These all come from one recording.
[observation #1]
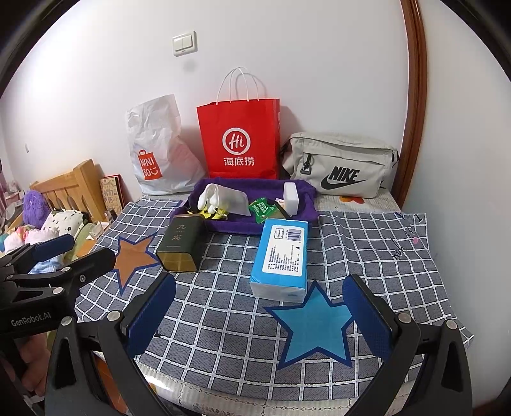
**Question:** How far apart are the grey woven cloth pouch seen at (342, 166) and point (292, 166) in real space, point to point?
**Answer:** Approx. 15.5 cm.

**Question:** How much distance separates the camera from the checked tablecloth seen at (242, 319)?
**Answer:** Approx. 29.4 cm.

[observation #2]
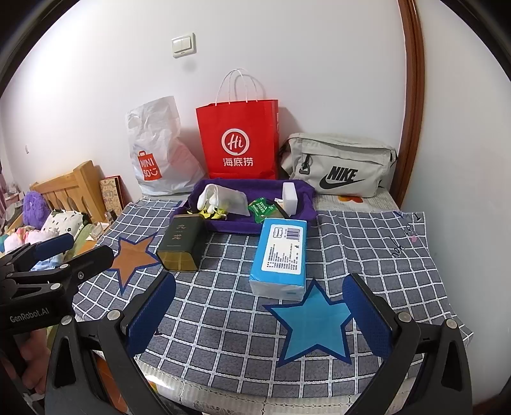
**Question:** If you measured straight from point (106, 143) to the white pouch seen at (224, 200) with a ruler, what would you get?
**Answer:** Approx. 76.8 cm.

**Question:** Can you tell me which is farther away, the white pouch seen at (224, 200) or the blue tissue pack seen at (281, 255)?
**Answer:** The white pouch.

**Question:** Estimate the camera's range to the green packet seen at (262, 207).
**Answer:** Approx. 49.4 cm.

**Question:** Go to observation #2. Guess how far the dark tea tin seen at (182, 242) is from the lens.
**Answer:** Approx. 36.2 cm.

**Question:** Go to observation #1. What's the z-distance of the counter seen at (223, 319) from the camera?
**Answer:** Approx. 29.5 cm.

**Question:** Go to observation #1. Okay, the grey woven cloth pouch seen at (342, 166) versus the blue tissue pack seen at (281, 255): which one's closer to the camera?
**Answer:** The blue tissue pack.

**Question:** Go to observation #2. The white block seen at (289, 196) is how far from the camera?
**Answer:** Approx. 48.3 cm.

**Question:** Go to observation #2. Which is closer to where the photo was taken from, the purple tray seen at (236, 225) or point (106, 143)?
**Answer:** The purple tray seen at (236, 225).

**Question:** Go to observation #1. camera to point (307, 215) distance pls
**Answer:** Approx. 47.0 cm.

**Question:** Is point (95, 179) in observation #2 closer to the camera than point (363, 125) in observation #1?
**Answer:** No.

